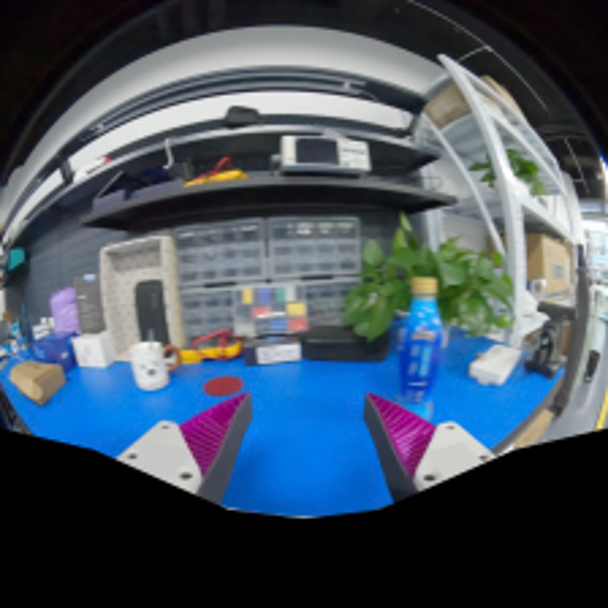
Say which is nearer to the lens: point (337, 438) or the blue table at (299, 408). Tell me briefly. Should be point (337, 438).
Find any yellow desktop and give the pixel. This photo doesn't show any yellow desktop.
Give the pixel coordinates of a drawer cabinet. (267, 270)
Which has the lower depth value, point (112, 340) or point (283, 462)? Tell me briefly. point (283, 462)
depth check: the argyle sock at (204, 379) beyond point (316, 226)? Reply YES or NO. I can't answer that: there isn't an argyle sock in the photo.
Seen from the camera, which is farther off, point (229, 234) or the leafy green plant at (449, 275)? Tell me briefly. I'd go with point (229, 234).
